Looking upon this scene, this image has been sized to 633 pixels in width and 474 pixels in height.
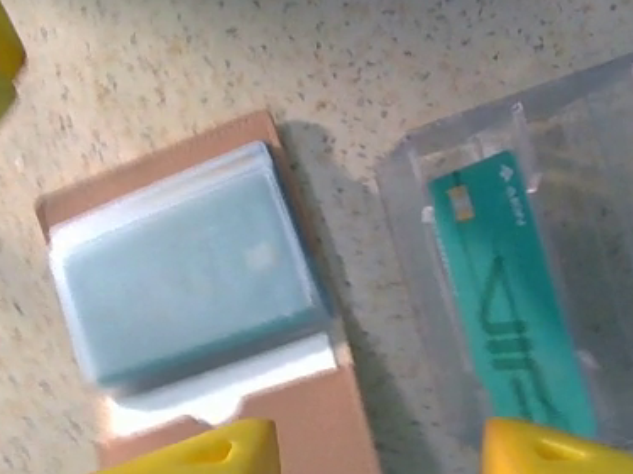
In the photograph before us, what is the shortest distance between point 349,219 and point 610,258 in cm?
9.4

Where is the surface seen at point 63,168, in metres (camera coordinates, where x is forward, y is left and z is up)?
(0.277, 0.103, 0.028)

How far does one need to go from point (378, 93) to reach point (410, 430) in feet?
0.407

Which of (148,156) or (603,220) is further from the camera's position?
(148,156)

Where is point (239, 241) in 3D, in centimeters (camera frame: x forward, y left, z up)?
(24.2, 2.7, -0.1)

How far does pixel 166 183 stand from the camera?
0.256 m

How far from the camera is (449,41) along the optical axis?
23.7 centimetres

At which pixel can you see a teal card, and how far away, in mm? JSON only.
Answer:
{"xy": [511, 302], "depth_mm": 197}

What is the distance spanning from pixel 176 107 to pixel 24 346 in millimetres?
116

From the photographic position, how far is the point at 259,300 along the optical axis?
0.240 metres

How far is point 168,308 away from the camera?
9.81 inches

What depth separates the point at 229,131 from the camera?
253 millimetres

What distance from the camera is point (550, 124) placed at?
0.228m

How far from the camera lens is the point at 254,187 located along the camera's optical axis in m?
0.241

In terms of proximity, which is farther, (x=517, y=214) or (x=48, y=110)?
(x=48, y=110)

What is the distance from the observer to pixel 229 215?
0.799ft

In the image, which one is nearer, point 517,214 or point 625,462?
point 625,462
